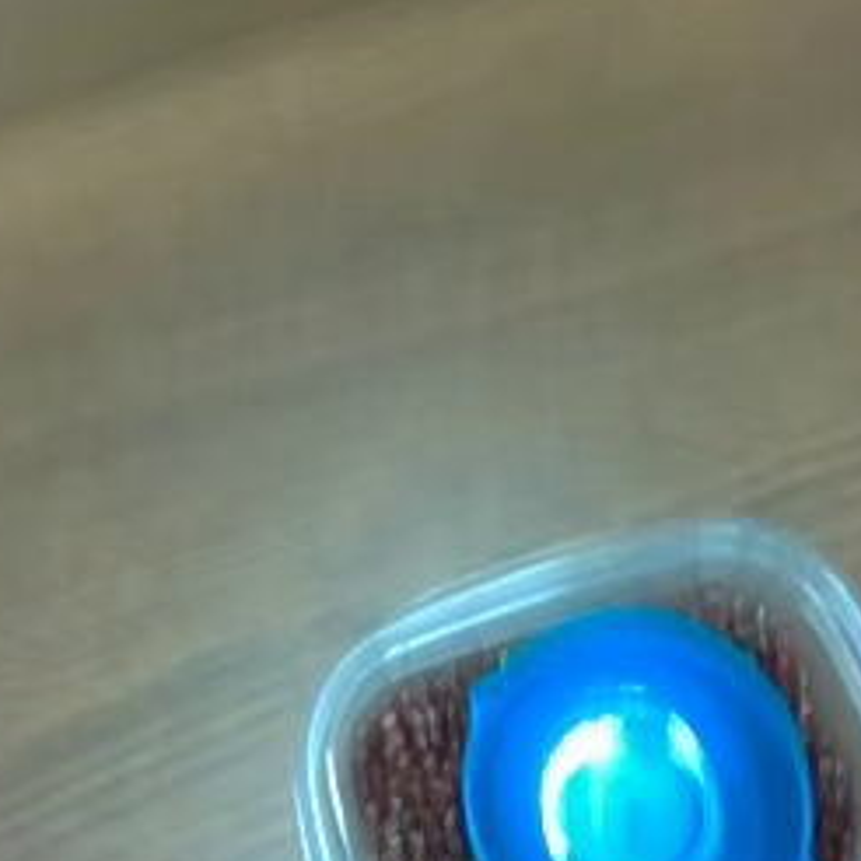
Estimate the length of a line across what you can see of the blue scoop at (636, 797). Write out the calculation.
Real span: about 8.9 cm
Edge pixels: (466, 811), (811, 783)
Span in the image = sqrt((811 - 466)^2 + (811 - 783)^2) = 346 px
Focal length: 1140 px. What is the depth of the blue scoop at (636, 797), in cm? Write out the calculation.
Distance from the camera = focal length * real span / span in the image = 1140 * 8.9 / 346 = 29.3 cm
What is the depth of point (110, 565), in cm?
41.1
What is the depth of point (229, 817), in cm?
36.8
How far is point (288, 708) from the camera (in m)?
0.382
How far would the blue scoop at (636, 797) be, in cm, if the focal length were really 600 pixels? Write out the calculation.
Distance from the camera = focal length * real span / span in the image = 600 * 8.9 / 346 = 15.4 cm
